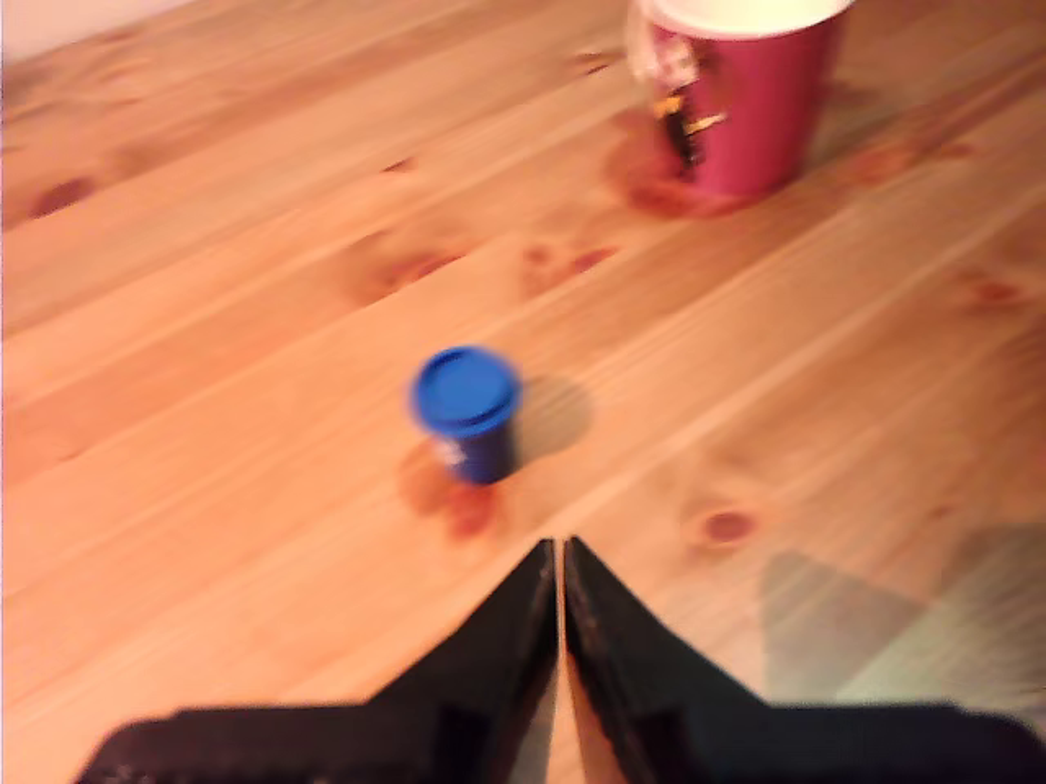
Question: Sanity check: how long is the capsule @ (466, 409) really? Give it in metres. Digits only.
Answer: 0.048

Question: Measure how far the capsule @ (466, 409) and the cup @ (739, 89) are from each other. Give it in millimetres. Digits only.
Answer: 186

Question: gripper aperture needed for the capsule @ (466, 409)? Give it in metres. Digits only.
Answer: 0.033

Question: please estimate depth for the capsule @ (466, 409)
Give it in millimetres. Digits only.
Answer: 233

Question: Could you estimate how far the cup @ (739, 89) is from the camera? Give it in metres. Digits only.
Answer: 0.308

